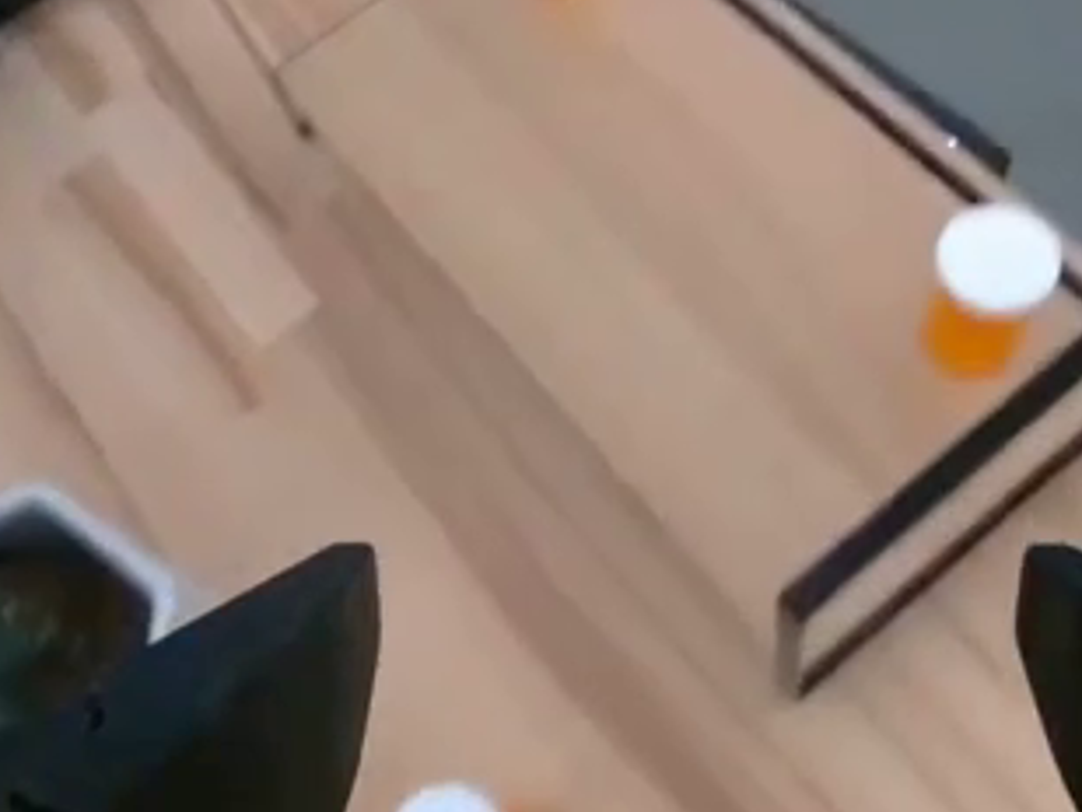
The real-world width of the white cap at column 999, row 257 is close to 4.4 cm.
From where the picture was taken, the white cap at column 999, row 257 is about 42.0 cm away.
